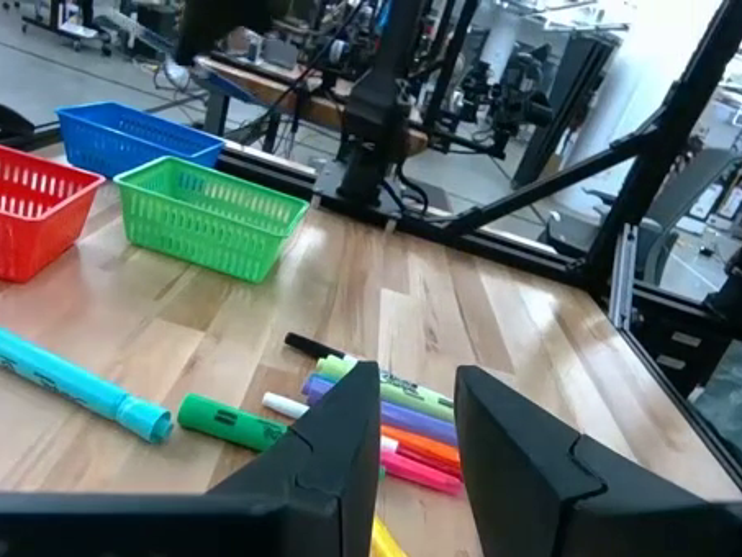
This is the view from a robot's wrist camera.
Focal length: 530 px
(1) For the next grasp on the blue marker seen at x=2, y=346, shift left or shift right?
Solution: With respect to the fingers, the blue marker seen at x=2, y=346 is located on the left.
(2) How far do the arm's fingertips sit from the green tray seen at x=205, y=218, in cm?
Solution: The gap from the gripper tips to the green tray is around 39.0 centimetres.
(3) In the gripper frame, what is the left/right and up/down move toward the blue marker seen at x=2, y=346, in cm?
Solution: The sideways and vertical offset from the gripper's axis to the blue marker seen at x=2, y=346 is 22.6 centimetres left and 7.1 centimetres down.
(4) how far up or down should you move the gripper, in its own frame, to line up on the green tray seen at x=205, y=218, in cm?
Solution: For the arm to point straight at the green tray seen at x=205, y=218, its up/down shift in the end effector's frame is 3.3 centimetres down.
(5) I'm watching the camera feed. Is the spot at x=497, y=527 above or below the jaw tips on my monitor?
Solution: In the image, the spot at x=497, y=527 is below the jaw tips.
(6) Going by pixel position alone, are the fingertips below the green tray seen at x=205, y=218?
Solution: Yes.
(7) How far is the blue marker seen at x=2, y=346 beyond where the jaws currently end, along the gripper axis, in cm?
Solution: The approach depth from the fingertips to the blue marker seen at x=2, y=346 is about 17.6 centimetres.
